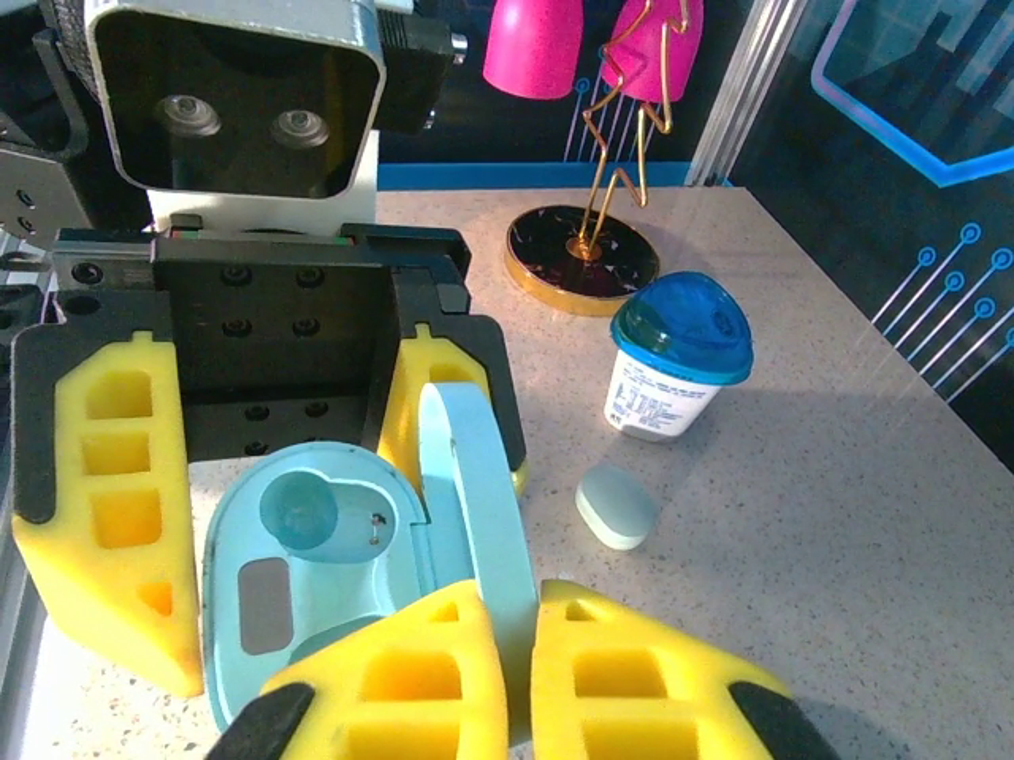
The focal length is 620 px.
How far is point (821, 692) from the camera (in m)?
0.374
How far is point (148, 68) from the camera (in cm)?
10.2
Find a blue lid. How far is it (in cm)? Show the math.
Pixel: (685, 328)
Opposite edges: (632, 298), (752, 358)
Size in pixels = √((752 − 632)² + (358 − 298)²) = 134 px
True size ≈ 9.1 cm
Distance = focal length × true size / size in pixels = 620 × 9.1 / 134 = 42.1 cm
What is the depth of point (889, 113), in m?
0.608
